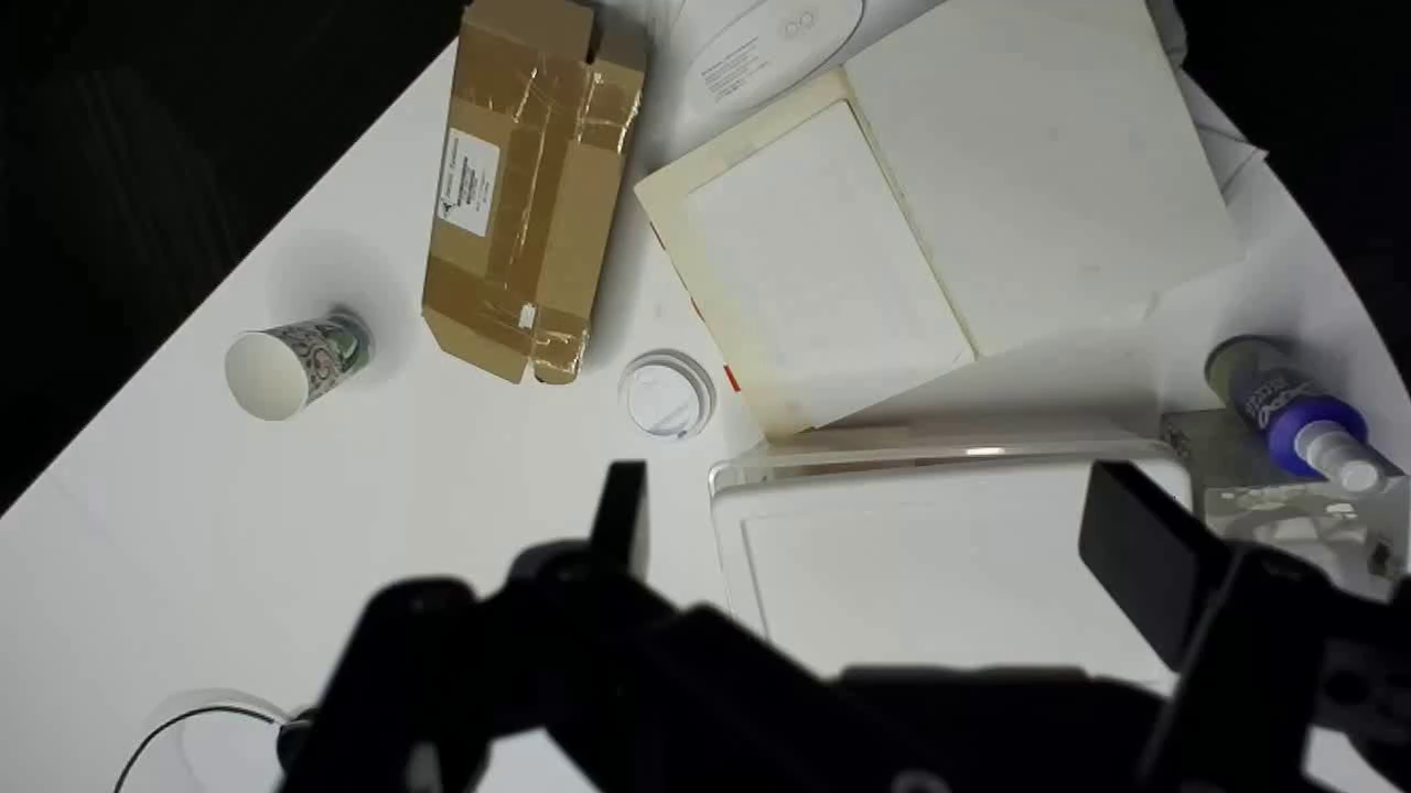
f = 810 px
Input: How wide is the paper, so I know how far to open the claw?
a: 7 cm
b: 15 cm
Output: b
Input: So how long's the paper?
a: 21 cm
b: 44 cm
c: 5 cm
d: 10 cm
Output: a
Input: Tell me the distance between the white-lidded plastic container at (937, 562) and the book at (1036, 165).
a: 48 cm
b: 80 cm
c: 29 cm
d: 134 cm
Output: c
